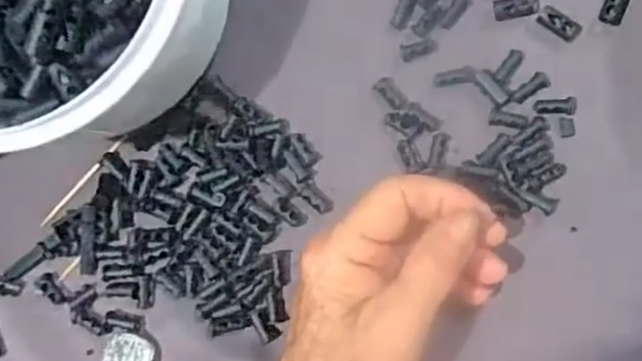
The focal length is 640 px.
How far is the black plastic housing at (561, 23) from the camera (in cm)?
29.3
